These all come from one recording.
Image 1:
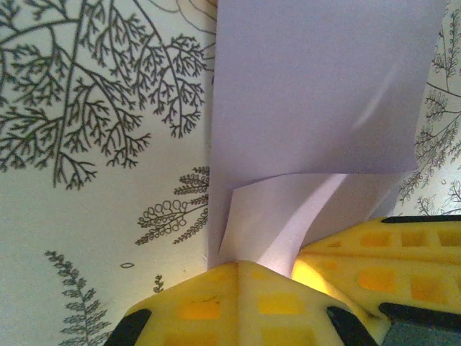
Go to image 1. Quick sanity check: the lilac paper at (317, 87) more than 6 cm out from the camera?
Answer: Yes.
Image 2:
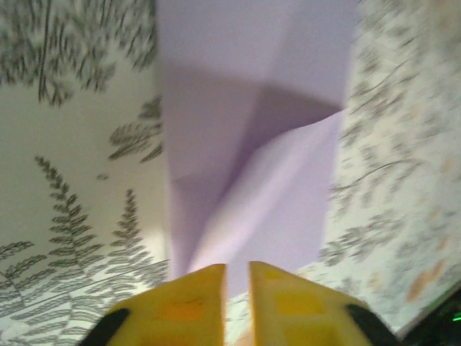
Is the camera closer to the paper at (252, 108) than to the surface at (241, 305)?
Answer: Yes.
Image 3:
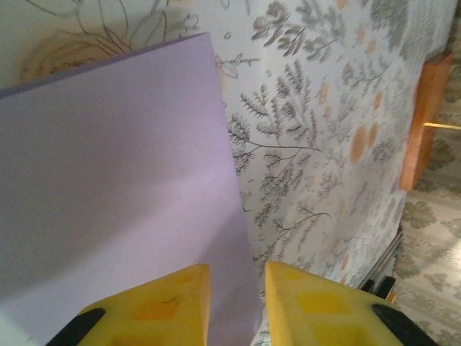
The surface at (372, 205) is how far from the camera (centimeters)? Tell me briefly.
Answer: About 39.3 cm.
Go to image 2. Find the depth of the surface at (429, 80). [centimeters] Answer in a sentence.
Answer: The depth is 18.4 cm.
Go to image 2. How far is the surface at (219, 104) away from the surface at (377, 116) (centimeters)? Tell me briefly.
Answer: Around 10.7 cm.
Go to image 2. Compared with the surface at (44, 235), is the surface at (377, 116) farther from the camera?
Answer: Yes.
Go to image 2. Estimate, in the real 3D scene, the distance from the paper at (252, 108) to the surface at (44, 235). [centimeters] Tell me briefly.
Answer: ~8.6 cm
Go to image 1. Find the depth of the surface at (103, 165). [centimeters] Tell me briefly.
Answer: 6.3 cm.
